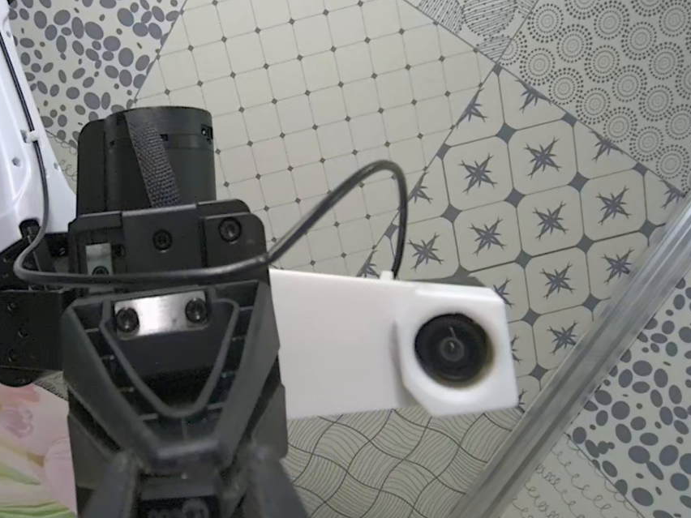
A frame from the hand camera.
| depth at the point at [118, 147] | 232 mm |
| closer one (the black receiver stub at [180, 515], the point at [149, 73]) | the black receiver stub at [180, 515] |
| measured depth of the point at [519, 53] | 707 mm |
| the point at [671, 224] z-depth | 844 mm |
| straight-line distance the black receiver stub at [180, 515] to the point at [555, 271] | 784 mm |
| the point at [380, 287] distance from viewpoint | 194 mm |
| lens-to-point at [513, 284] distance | 823 mm |
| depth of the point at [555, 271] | 833 mm |
